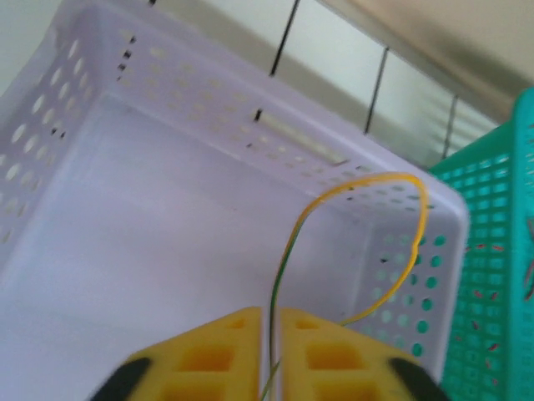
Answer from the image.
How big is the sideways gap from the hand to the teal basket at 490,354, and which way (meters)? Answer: 0.135 m to the right
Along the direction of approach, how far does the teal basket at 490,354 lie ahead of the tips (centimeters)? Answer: 6.9 cm
